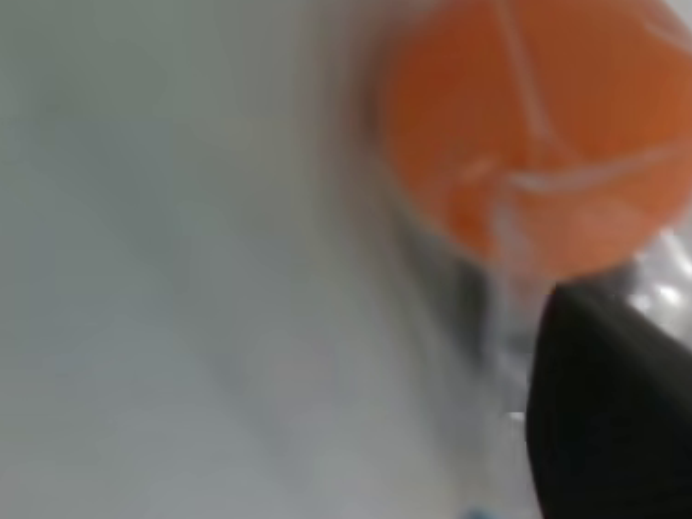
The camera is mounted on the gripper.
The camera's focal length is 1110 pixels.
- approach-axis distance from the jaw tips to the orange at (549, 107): 10.9 centimeters.
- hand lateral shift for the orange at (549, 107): 7.3 centimeters right.
